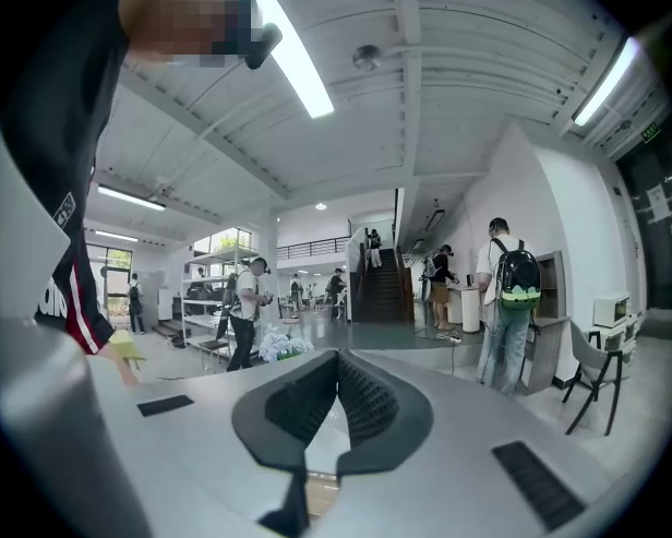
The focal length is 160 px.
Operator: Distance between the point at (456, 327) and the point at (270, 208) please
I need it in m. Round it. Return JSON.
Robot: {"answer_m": 4.07}
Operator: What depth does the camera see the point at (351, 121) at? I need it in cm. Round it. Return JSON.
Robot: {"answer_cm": 149}
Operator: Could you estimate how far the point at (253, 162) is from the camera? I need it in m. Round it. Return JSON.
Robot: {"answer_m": 1.95}
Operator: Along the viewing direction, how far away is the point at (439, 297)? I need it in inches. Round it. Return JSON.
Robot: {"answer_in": 111}
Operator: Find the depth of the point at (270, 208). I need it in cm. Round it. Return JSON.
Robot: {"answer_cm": 282}
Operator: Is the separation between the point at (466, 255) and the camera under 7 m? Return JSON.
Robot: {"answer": true}
